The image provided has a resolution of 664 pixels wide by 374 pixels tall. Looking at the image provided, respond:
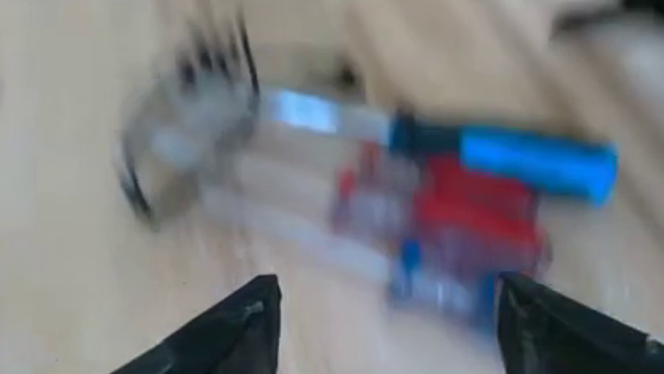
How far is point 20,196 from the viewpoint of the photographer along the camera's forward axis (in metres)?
0.262

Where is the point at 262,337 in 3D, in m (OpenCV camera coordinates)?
(-0.012, 0.025, 0.086)

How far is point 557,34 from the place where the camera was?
39.2 centimetres

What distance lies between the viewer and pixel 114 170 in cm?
27.8

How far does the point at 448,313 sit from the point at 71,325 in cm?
16.7

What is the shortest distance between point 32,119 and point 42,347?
13.9 centimetres

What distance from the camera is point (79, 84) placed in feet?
1.033

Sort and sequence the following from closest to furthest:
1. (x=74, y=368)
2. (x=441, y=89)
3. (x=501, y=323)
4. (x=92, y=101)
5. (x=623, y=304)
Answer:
(x=501, y=323) < (x=74, y=368) < (x=623, y=304) < (x=92, y=101) < (x=441, y=89)

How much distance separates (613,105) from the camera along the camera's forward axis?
1.139 ft

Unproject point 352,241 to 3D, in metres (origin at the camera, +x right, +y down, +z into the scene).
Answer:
(0.010, 0.028, 0.264)

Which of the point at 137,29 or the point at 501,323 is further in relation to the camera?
the point at 137,29

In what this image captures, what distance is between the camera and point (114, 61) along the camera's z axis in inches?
12.98

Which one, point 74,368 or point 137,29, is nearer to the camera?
point 74,368

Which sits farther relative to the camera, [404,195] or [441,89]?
[441,89]

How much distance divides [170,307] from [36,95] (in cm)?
16.4

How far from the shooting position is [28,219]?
0.837 feet

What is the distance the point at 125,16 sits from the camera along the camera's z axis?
1.174 feet

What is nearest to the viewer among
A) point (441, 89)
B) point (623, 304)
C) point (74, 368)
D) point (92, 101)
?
point (74, 368)

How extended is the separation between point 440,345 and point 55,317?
0.171m

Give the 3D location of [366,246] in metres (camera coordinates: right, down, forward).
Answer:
(0.017, 0.030, 0.262)

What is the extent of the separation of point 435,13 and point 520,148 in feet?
0.544

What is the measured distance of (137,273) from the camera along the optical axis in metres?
0.242

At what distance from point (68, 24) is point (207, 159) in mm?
152
